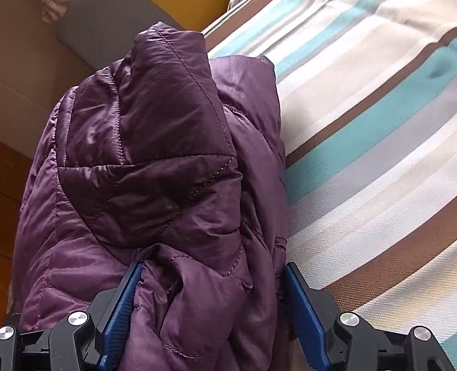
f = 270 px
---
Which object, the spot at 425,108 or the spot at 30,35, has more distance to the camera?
the spot at 30,35
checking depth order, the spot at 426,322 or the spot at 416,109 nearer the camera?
the spot at 426,322
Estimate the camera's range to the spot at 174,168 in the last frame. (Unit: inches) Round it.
about 4 inches
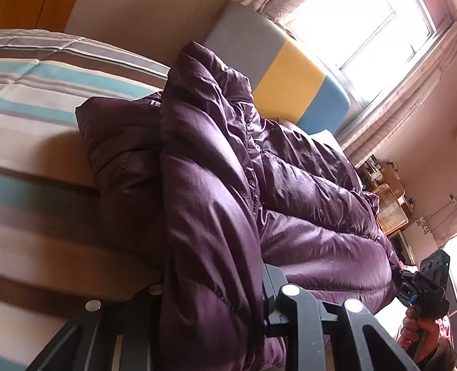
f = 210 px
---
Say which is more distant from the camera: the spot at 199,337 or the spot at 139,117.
the spot at 139,117
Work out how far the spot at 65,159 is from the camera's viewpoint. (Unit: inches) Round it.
about 5 inches
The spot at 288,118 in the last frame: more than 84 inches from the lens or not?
no
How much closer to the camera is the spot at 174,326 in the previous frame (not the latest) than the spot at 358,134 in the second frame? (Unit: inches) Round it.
58 inches
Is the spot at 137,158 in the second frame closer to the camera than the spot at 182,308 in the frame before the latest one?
no
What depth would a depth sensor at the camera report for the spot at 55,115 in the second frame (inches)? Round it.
about 6 inches
